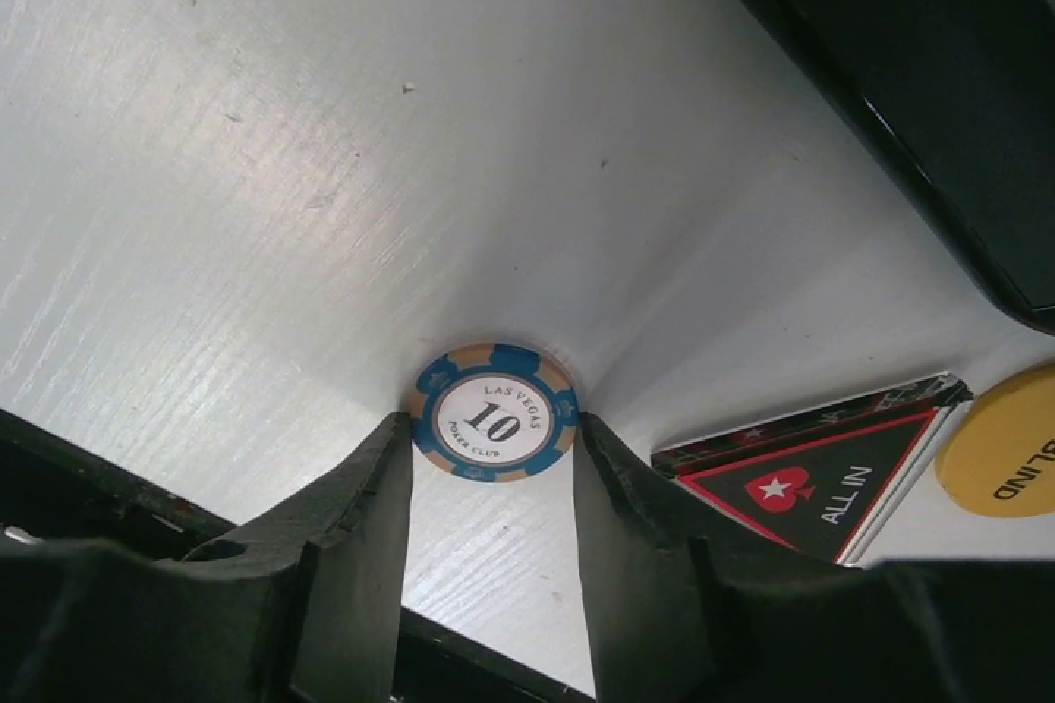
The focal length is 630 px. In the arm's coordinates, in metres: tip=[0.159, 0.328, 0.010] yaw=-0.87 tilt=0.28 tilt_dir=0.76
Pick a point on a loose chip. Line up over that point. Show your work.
Loose chip: pixel (493, 412)
Spot straight below the gripper: (495, 423)
Offset right in the image ≈ 0.000 m
Offset up in the image ≈ 0.008 m
Image right, in the arm's axes = (cos(yaw), sin(yaw)) = (cos(-0.87), sin(-0.87)) = (0.645, -0.764)
Image up, in the arm's axes = (-sin(yaw), cos(yaw)) = (0.764, 0.645)
Move = offset right × image right + offset up × image up = 0.000 × (0.645, -0.764) + 0.008 × (0.764, 0.645) = (0.006, 0.005) m
Goal = tip + move = (0.159, 0.328) + (0.006, 0.005) = (0.165, 0.333) m
Length of the move = √(0.006² + 0.005²) = 0.008 m
Lined up to begin with (within 0.02 m)? 0.008 < 0.02, so yes
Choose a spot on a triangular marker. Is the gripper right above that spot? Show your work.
Triangular marker: pixel (828, 469)
Spot straight below the gripper: (495, 423)
Offset right in the image ≈ 0.079 m
Offset up in the image ≈ -0.008 m
Image right, in the arm's axes = (cos(yaw), sin(yaw)) = (cos(-0.87), sin(-0.87)) = (0.645, -0.764)
Image up, in the arm's axes = (-sin(yaw), cos(yaw)) = (0.764, 0.645)
Move = offset right × image right + offset up × image up = 0.079 × (0.645, -0.764) + (-0.008) × (0.764, 0.645) = (0.045, -0.066) m
Goal = tip + move = (0.159, 0.328) + (0.045, -0.066) = (0.204, 0.262) m
Length of the move = √(0.045² + (-0.066)²) = 0.080 m
Lined up (within 0.02 m)? 0.080 ≥ 0.02, so no
